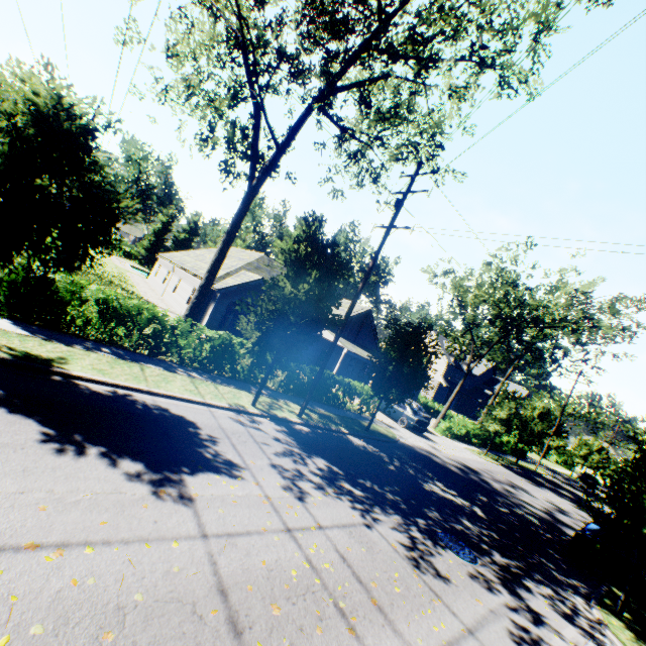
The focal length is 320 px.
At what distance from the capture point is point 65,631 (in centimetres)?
323

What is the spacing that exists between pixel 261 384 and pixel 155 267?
1275 inches

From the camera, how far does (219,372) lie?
14.6 metres

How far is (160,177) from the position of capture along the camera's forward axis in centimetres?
7394

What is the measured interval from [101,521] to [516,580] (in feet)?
33.3

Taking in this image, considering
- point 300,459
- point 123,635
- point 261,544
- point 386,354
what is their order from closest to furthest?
1. point 123,635
2. point 261,544
3. point 300,459
4. point 386,354

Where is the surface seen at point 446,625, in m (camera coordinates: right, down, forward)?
(2.23, 5.45, 5.82)

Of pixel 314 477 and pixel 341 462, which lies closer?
pixel 314 477

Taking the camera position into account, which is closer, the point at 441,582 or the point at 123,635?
the point at 123,635

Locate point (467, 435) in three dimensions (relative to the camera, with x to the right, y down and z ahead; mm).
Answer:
(13656, 10611, 30453)

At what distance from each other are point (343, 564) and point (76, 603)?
4309mm

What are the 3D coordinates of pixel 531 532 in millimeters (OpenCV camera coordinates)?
(8681, 8724, 13453)

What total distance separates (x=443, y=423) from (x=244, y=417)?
2223 cm

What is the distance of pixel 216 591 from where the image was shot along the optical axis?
439 centimetres

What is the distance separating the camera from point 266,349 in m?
11.5

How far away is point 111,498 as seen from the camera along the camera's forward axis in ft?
16.7

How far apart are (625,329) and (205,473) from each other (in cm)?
4260

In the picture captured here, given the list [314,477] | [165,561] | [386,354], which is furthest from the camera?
[386,354]

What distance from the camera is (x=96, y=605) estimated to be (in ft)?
11.8

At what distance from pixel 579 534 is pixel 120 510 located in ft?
52.1

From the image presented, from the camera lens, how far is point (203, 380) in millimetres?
12500

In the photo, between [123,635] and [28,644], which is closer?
[28,644]

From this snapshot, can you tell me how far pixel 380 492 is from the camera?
33.5 ft
